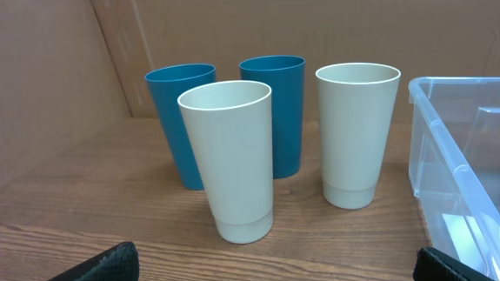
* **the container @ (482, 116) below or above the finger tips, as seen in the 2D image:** above
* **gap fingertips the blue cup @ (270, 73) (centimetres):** 29
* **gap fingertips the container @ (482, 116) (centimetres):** 40
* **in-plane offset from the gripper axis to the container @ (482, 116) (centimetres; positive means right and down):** [27, 4]
